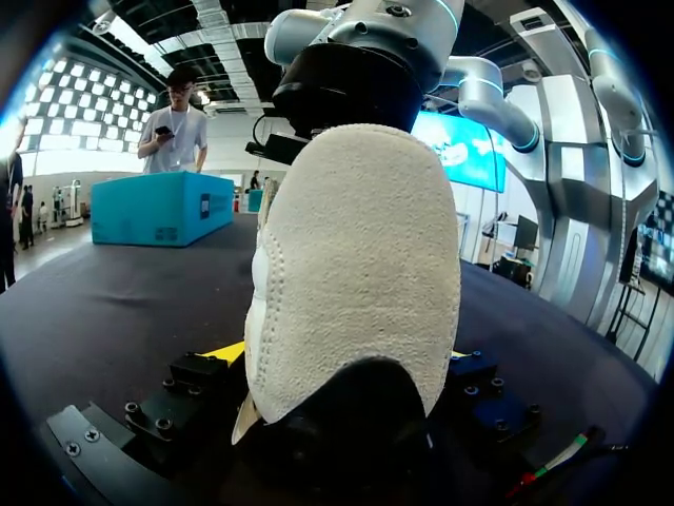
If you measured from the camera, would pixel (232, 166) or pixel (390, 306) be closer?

Pixel (390, 306)

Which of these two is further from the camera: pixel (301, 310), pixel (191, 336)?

Pixel (191, 336)

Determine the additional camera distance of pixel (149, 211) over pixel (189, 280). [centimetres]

7.8 centimetres

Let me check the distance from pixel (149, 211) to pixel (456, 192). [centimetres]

369.9 centimetres

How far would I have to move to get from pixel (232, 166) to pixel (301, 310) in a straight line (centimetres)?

691.5 centimetres

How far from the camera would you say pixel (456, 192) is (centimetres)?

305.7 centimetres

